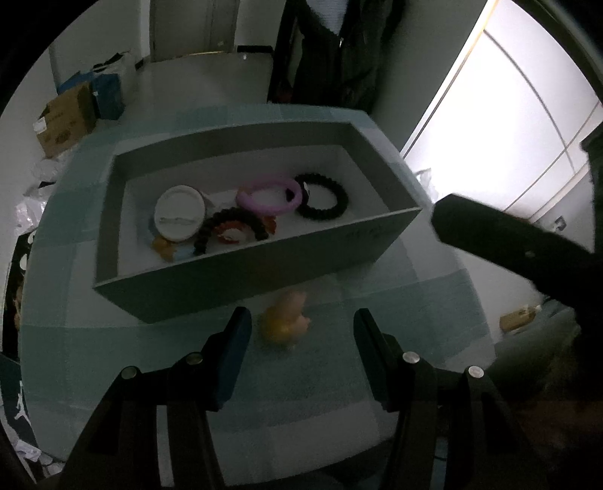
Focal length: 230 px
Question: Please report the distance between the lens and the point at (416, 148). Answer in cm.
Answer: Roughly 39.3 cm.

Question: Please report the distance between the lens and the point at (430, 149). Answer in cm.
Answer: Roughly 39.8 cm.

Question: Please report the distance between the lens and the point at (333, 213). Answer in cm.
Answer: Roughly 18.4 cm.

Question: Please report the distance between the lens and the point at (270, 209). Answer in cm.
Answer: Roughly 15.0 cm.

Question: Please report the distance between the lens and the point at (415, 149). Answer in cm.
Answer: Roughly 39.7 cm.

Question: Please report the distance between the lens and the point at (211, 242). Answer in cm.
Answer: Roughly 15.1 cm.

